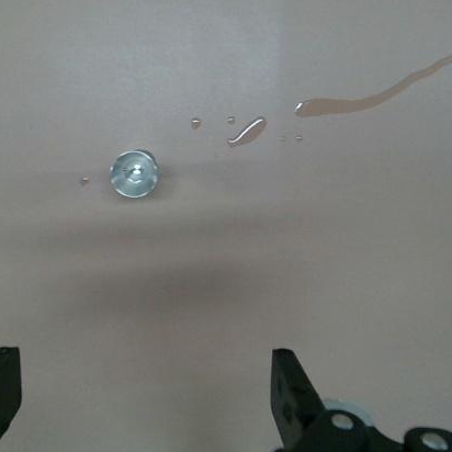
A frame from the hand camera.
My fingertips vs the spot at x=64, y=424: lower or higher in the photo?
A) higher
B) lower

A

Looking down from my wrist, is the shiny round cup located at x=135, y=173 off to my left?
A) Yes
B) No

A

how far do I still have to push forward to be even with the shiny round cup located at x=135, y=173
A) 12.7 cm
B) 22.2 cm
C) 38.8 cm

C

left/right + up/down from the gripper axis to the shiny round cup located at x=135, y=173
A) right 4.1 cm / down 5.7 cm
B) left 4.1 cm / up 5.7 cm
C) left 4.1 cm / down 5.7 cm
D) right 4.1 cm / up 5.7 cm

B

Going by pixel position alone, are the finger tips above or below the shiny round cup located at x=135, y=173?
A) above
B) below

B

